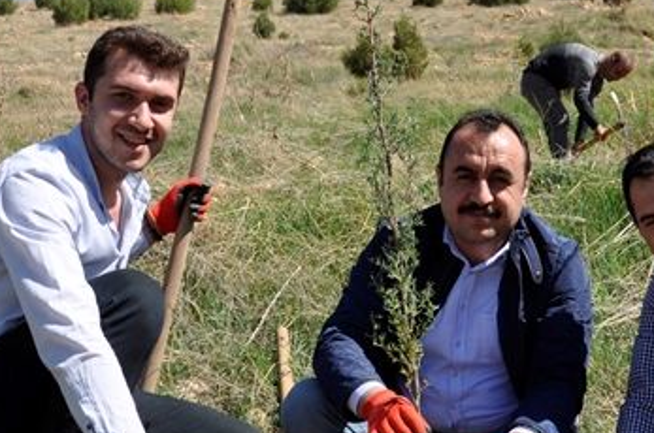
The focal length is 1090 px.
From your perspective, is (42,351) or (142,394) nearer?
(42,351)

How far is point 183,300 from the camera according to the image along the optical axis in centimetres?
431

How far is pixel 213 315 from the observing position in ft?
13.7

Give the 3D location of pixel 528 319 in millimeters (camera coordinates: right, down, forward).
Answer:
(475, 242, 2550)

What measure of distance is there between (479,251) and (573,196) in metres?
2.80

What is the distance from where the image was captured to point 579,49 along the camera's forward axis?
23.7 feet

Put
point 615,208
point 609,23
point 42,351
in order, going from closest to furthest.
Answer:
point 42,351 < point 615,208 < point 609,23

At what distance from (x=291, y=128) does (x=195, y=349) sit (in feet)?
11.6

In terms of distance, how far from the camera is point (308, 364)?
3.92 m

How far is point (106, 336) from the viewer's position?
98.5 inches

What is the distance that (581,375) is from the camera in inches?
98.3

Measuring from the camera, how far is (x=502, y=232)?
2.56 m

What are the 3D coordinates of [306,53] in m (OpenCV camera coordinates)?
(-0.31, -2.49, 16.87)

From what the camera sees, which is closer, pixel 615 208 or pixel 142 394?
pixel 142 394

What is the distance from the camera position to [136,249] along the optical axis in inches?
116

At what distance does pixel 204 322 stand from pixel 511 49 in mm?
13542

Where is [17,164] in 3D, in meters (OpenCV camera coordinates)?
(-0.67, -0.11, 2.40)

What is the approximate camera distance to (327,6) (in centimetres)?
2562

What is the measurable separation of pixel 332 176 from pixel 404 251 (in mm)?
3233

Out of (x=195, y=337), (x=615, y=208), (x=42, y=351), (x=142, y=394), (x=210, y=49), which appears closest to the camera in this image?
(x=42, y=351)

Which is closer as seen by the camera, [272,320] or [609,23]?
[272,320]

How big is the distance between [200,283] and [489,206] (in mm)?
2127

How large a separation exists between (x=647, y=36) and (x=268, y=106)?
12.8 meters
